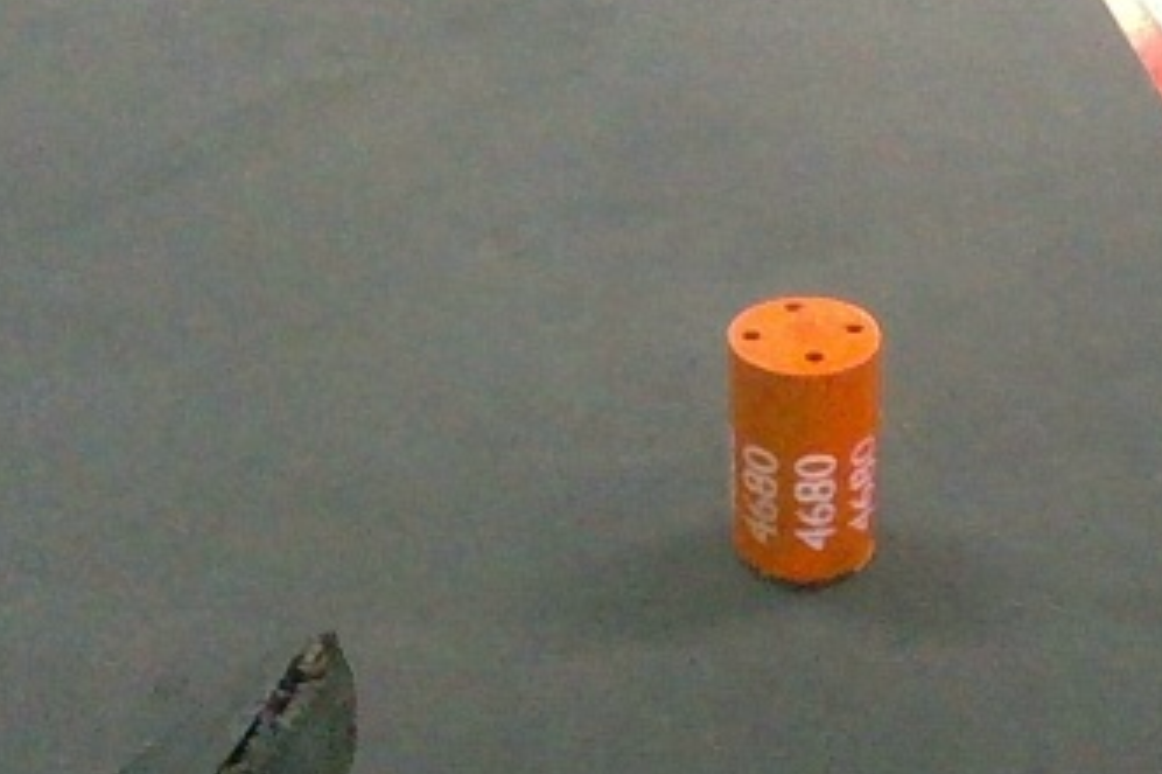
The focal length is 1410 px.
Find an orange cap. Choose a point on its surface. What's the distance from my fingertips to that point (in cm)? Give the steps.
Where the fingertips would meet: at (909, 687), depth ≈ 10.1 cm
Orange cap: at (803, 439), depth ≈ 40.7 cm
Forward = object depth - fingertip depth = 40.7 - 10.1 = 30.6 cm
Right of the fingertips ≈ -0.4 cm
Down from the fingertips ≈ -0.3 cm
Total distance = √(forward² + right² + down²) = √(30.6² + (-0.4)² + (-0.3)²) = 30.6 cm
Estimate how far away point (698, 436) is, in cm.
50.8
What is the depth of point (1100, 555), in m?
0.452
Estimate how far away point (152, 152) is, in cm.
73.9
